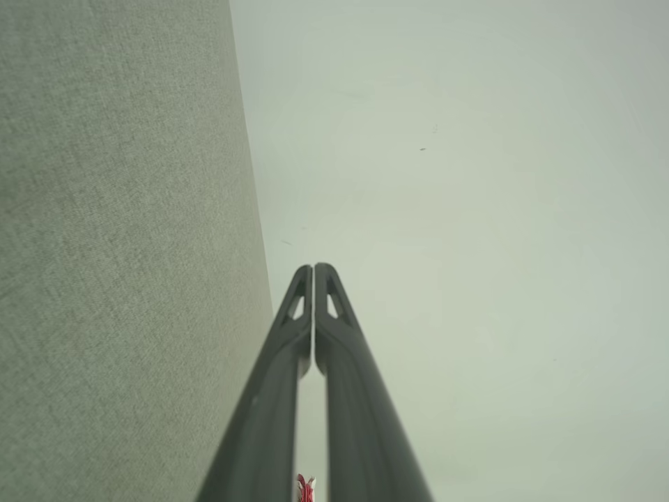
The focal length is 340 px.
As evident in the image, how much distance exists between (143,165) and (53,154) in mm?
75

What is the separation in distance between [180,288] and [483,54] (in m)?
0.52

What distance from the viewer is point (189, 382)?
0.926ft

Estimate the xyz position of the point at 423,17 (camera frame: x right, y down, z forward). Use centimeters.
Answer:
(12.8, -33.6, 50.4)

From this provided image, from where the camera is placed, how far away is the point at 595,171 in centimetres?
54.5

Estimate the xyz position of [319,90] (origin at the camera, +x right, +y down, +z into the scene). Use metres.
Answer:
(-0.023, -0.247, 0.531)

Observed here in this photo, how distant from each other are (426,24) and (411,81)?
0.256ft

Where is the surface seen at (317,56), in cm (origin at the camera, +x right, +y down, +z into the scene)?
(-2.6, -29.2, 51.6)

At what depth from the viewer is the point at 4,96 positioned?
127 millimetres

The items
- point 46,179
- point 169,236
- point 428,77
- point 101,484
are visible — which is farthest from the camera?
point 428,77

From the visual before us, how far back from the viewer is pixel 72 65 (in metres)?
0.16

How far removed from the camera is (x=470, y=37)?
504mm

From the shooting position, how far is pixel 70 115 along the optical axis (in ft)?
0.53

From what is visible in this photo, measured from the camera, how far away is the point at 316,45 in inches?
20.13

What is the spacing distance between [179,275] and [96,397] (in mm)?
117

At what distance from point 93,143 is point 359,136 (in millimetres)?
430

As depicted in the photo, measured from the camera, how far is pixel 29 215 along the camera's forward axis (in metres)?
0.14

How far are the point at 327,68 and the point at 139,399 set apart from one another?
502mm

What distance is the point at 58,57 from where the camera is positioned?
0.504 ft

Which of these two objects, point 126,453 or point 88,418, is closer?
point 88,418

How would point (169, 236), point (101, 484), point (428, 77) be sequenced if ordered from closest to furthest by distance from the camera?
point (101, 484) < point (169, 236) < point (428, 77)

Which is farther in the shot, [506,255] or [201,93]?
[506,255]

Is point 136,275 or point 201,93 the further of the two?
point 201,93
